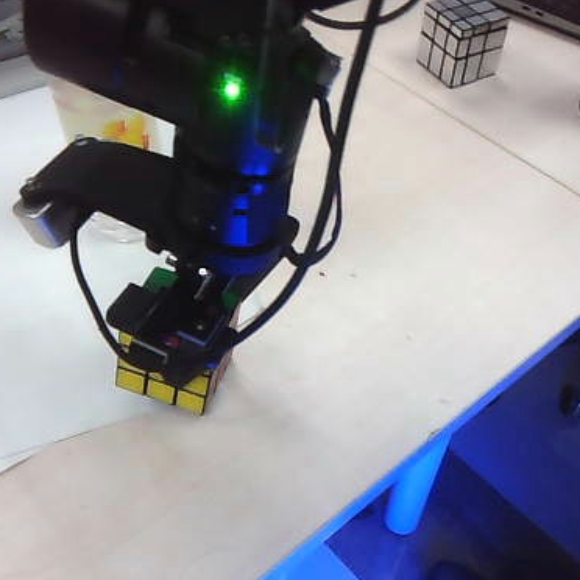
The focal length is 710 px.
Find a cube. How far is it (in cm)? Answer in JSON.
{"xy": [462, 39], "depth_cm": 65.1}
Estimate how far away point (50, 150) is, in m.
0.603
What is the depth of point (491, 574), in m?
1.212
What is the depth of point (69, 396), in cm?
45.5
